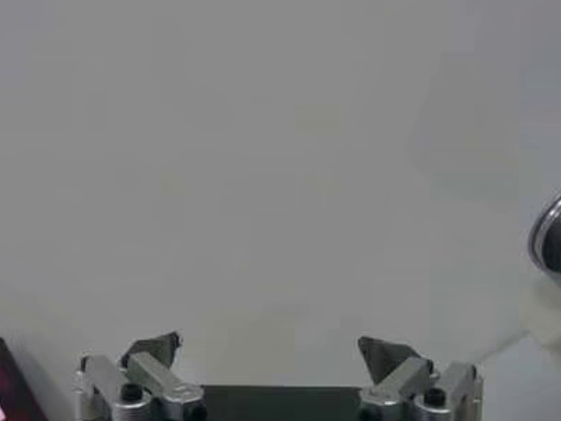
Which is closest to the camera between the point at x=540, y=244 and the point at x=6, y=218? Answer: The point at x=540, y=244
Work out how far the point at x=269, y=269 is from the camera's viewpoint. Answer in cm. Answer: 69.9 cm
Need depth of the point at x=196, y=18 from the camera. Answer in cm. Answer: 65.6 cm
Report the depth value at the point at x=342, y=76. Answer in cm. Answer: 65.2 cm
